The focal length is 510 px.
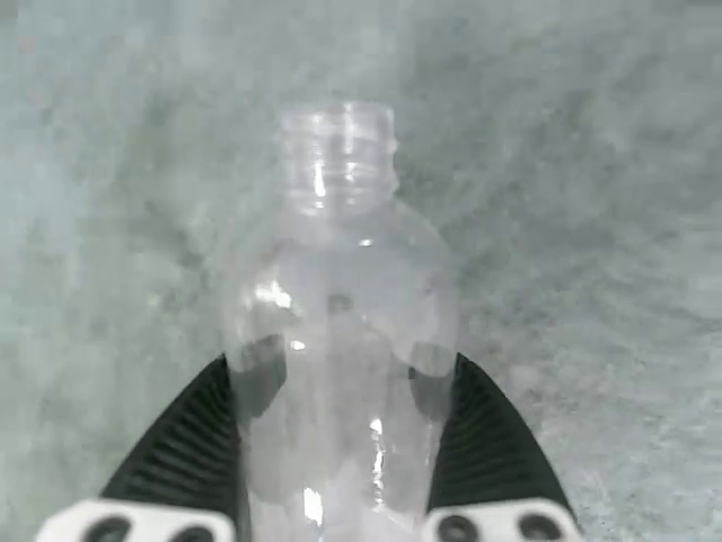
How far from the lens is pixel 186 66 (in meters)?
0.118

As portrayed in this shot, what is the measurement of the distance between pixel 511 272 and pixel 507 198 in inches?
0.81

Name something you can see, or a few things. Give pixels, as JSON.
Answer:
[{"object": "clear uncapped bottle", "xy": [340, 283]}]

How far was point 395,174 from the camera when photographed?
11.9 cm

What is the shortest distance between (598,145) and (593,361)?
0.061 m

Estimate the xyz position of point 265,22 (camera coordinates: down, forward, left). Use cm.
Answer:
(-5.5, 11.3, 2.3)

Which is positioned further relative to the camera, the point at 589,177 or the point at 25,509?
the point at 25,509

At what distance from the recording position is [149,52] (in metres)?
0.117

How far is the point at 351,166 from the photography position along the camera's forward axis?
11.2 cm

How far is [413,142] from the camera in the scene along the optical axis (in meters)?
0.122

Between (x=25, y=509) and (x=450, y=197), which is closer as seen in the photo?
(x=450, y=197)

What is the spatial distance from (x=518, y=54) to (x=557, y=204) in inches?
1.44

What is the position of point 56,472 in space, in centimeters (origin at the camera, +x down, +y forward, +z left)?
(6.8, 17.3, 10.7)

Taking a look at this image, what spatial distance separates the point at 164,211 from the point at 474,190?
8.0 cm

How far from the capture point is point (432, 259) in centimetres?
12.6

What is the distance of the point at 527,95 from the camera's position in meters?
0.116

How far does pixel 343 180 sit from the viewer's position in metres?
0.114
